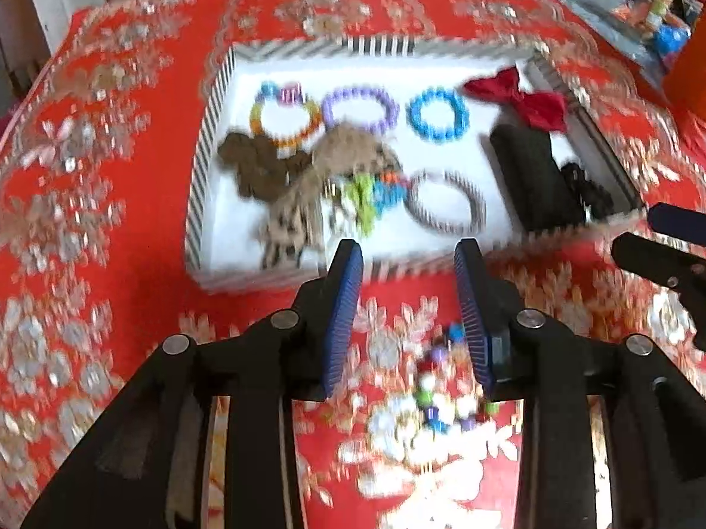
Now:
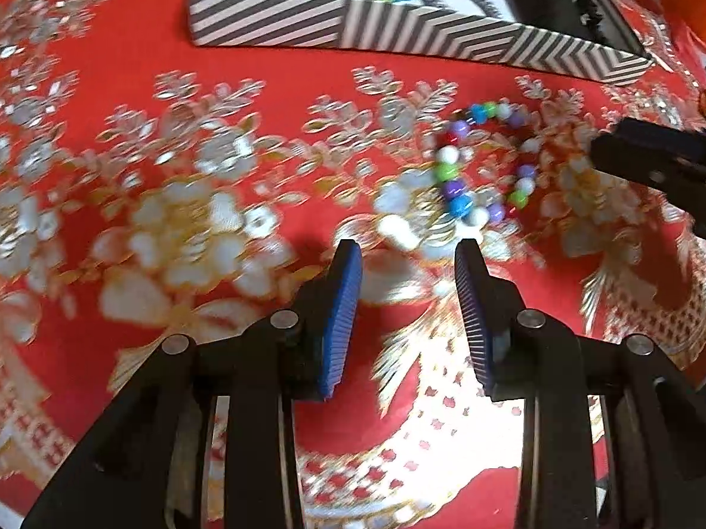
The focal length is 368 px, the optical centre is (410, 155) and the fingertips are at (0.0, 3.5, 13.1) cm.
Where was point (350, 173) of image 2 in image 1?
[345, 404]
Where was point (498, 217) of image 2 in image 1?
[471, 428]
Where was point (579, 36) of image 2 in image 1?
[564, 216]
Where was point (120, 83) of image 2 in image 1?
[147, 320]
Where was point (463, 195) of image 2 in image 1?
[439, 418]
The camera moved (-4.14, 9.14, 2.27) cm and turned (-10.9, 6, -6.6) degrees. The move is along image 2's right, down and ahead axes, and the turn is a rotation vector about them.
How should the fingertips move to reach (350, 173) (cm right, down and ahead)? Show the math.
Match in image 1: (345, 404)
Lens distortion: too large to triangulate
Depth ≈ 16.2 cm
Right of the camera = (x - centre x) × depth / focal length = (350 - 410) × 16.2 / 368 = -2.6 cm
Down from the camera = (y - centre y) × depth / focal length = (173 - 155) × 16.2 / 368 = 0.8 cm
Offset = (right, down, depth) - fingertips = (-2.6, 0.8, 16.2) - (0.0, 3.5, 13.1) = (-2.6, -2.7, 3.1) cm
Would closing now pinch that exact spot? no
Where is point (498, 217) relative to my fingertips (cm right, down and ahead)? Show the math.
Match in image 1: (471, 428)
Lens distortion: too large to triangulate
Depth ≈ 16.5 cm
Right of the camera ≈ 4.1 cm
Down from the camera ≈ 2.9 cm
Offset = (right, down, depth) - fingertips = (4.1, 2.9, 16.5) - (0.0, 3.5, 13.1) = (4.1, -0.6, 3.4) cm
Would closing now pinch that exact spot? no
